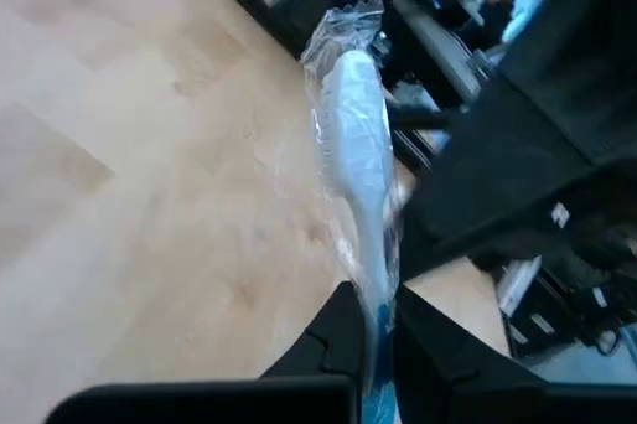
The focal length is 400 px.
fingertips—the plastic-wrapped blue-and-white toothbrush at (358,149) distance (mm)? 41 mm in a straight line.
